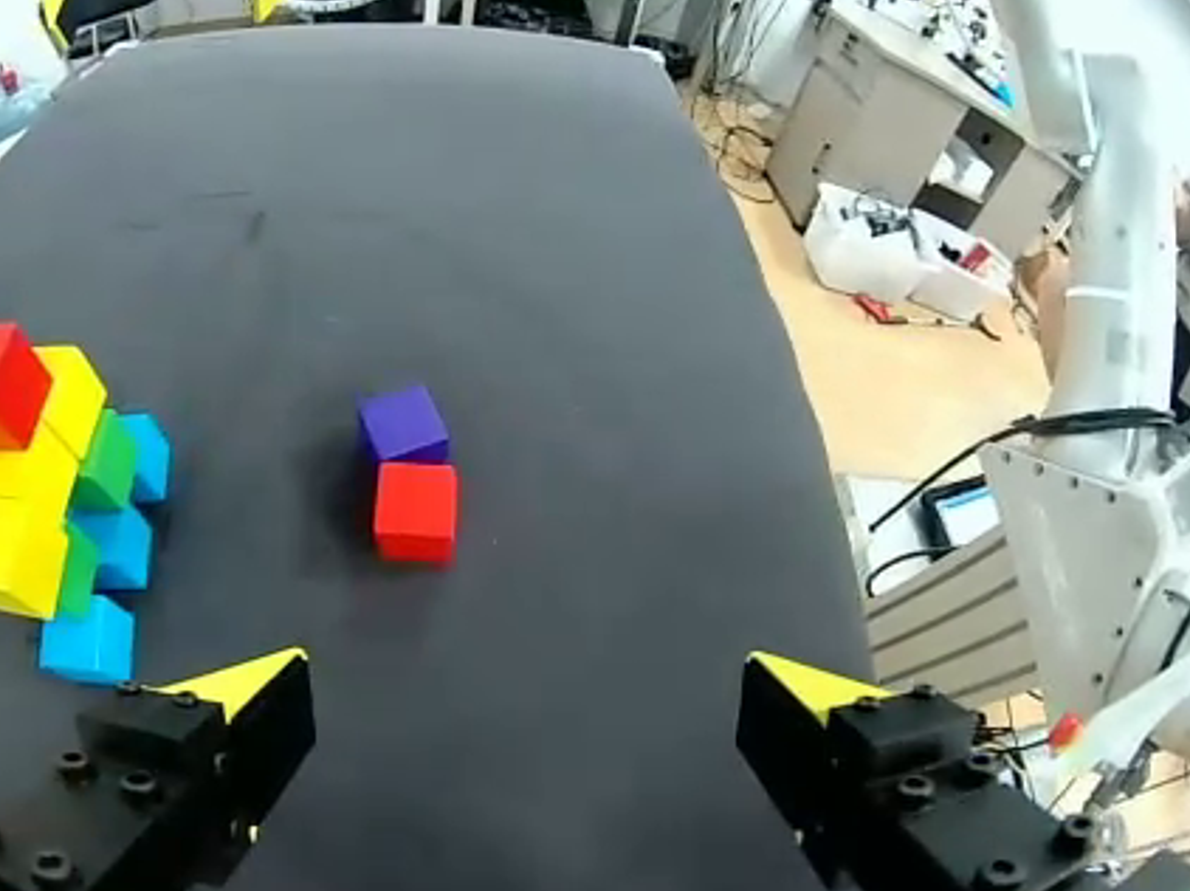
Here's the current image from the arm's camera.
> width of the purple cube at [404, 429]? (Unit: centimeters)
Probably around 3.4 cm.
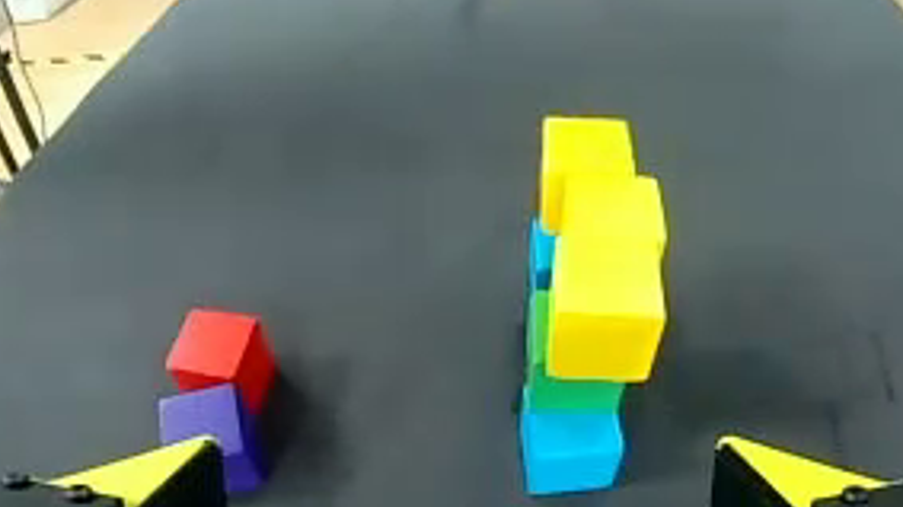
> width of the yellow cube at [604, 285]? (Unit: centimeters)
Probably around 3.0 cm.
